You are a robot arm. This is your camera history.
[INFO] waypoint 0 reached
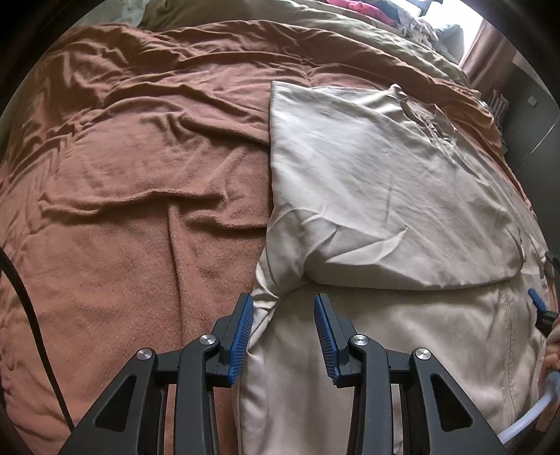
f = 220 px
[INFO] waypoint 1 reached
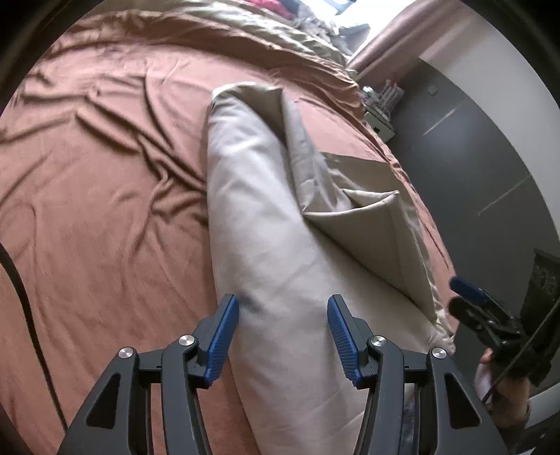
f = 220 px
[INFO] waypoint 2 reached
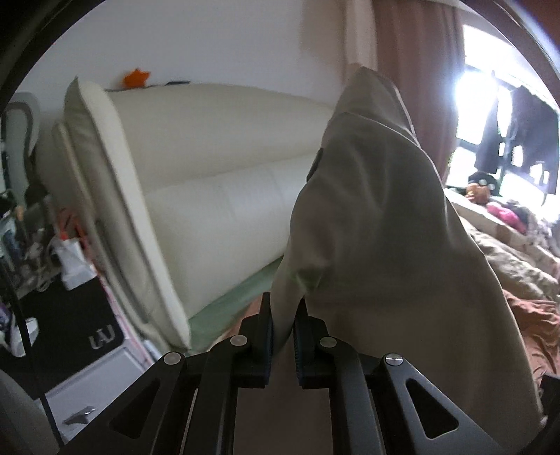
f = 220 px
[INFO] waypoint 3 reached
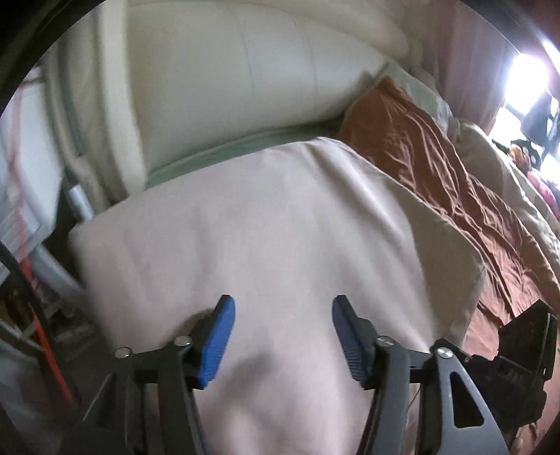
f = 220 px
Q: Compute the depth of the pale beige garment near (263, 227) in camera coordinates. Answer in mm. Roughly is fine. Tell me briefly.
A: 190 mm.
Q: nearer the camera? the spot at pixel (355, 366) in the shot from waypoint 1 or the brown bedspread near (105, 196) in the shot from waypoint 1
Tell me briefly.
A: The spot at pixel (355, 366) in the shot from waypoint 1.
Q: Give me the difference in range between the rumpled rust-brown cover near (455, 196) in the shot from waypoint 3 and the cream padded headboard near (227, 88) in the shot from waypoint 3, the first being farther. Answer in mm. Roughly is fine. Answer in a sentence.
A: The rumpled rust-brown cover near (455, 196) in the shot from waypoint 3 is farther by 160 mm.
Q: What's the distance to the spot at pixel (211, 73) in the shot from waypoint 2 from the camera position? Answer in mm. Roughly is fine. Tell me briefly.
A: 432 mm or so.
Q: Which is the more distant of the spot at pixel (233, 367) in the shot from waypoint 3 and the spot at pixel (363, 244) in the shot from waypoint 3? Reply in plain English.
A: The spot at pixel (363, 244) in the shot from waypoint 3, by depth.
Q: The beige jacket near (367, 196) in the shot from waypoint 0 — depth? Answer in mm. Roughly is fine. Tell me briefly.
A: Looks like 184 mm.
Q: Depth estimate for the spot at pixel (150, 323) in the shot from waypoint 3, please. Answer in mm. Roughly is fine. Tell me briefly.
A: Estimated at 111 mm.
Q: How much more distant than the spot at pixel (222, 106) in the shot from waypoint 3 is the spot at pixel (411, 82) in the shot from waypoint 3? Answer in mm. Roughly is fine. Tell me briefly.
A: My estimate is 262 mm.
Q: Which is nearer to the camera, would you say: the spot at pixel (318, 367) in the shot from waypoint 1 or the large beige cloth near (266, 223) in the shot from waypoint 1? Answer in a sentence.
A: It looks like the spot at pixel (318, 367) in the shot from waypoint 1 is nearer.
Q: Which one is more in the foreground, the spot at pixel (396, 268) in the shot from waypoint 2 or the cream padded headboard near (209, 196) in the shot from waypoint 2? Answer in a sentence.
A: The spot at pixel (396, 268) in the shot from waypoint 2 is the nearer one.
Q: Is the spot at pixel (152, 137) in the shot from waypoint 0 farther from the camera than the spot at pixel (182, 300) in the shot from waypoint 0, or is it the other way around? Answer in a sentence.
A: I think the spot at pixel (152, 137) in the shot from waypoint 0.
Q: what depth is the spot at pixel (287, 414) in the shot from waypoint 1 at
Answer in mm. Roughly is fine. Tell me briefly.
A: Estimated at 90 mm.
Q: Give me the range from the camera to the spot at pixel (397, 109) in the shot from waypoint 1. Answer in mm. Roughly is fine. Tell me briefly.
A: Looks like 1335 mm.
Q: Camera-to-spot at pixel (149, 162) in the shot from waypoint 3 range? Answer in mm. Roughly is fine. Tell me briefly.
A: The depth is 350 mm.
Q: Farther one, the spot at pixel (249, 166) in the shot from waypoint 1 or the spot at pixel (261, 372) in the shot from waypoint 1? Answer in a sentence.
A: It's the spot at pixel (249, 166) in the shot from waypoint 1.
